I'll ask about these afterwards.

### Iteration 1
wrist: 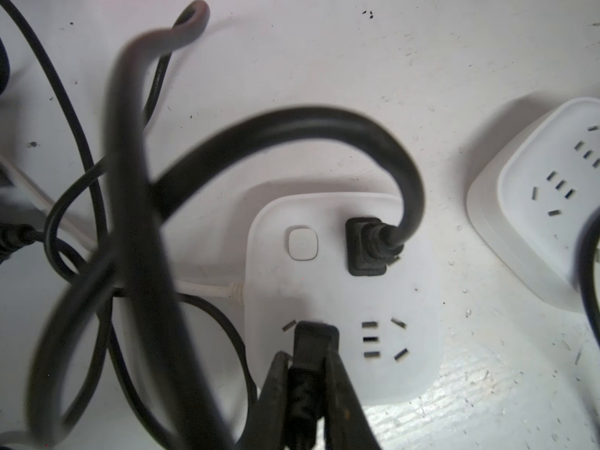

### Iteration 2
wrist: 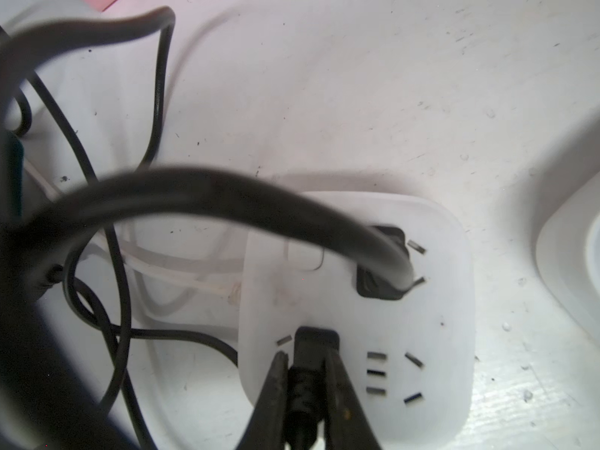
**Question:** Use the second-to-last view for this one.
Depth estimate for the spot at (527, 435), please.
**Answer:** Approximately 14.1 centimeters

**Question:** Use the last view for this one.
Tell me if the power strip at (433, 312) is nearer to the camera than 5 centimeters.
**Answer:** No

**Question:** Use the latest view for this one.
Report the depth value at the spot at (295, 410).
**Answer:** Approximately 7.5 centimeters

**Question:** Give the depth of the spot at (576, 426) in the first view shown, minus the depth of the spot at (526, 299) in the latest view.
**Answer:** 2.5 centimeters

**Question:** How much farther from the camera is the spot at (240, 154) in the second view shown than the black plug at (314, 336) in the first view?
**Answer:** 5.0 centimeters

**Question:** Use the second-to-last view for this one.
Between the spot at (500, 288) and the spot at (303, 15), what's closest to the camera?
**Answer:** The spot at (500, 288)

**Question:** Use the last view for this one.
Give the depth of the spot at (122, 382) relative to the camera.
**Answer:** Approximately 14.8 centimeters

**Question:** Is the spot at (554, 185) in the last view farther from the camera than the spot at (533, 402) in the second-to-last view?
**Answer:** No

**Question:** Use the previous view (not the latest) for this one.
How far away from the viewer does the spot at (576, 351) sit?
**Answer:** Approximately 14.6 centimeters

